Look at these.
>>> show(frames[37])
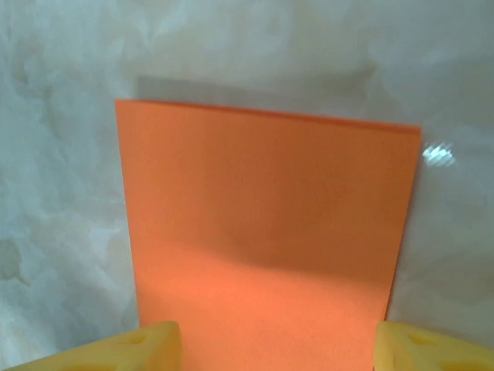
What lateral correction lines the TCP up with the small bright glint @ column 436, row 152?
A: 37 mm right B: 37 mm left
A
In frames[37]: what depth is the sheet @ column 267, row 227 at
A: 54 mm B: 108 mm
B
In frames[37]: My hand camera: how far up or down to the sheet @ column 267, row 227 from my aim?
19 mm up
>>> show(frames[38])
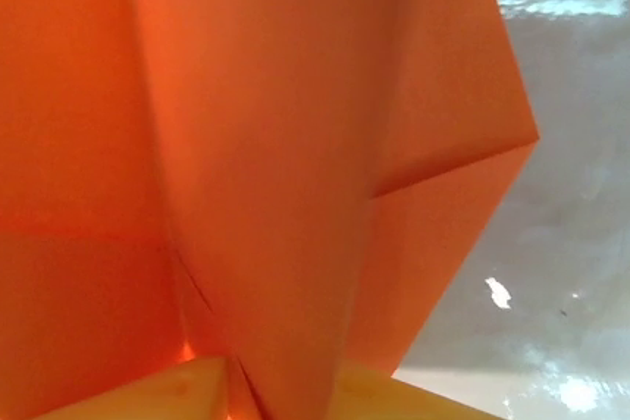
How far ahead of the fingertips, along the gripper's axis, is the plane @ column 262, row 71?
5 mm
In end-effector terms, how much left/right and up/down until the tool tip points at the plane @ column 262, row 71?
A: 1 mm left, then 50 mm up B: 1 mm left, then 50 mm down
A
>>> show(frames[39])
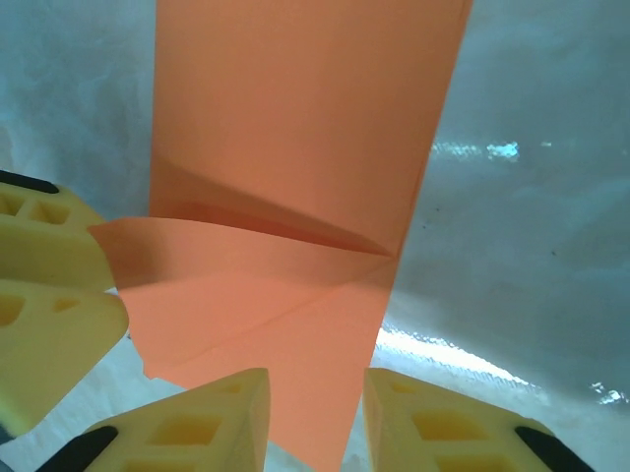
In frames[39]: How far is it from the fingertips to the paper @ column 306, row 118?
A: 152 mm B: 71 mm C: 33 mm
B
